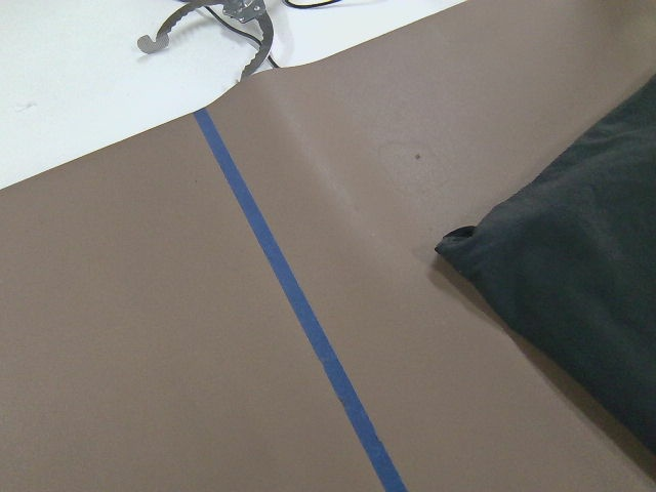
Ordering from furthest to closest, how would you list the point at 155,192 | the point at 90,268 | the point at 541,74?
the point at 541,74 > the point at 155,192 > the point at 90,268

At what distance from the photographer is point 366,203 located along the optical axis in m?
0.320

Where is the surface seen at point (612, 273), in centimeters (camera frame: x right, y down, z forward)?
(16.6, 1.4, 27.8)

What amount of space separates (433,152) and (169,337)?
0.214m

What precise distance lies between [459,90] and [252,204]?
179 millimetres

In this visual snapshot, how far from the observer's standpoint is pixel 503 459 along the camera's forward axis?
248mm

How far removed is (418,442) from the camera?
25.3 centimetres

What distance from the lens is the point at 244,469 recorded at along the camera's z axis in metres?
0.252

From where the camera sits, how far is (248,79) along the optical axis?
1.199ft

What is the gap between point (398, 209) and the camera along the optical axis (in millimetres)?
317

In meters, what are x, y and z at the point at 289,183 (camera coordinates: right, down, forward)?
(-0.027, -0.045, 0.328)

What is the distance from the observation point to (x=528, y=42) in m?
0.378

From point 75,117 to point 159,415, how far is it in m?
0.366

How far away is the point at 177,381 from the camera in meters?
0.273

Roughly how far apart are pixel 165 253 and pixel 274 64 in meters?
0.297

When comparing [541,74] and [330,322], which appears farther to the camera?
[541,74]

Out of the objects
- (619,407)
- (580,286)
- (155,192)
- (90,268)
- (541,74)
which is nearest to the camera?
(619,407)

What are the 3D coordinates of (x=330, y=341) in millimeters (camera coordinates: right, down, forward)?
(1, 55, 279)

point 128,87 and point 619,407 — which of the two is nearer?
point 619,407

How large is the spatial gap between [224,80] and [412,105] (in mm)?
246

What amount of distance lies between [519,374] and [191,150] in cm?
26.1

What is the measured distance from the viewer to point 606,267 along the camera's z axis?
28.0 cm
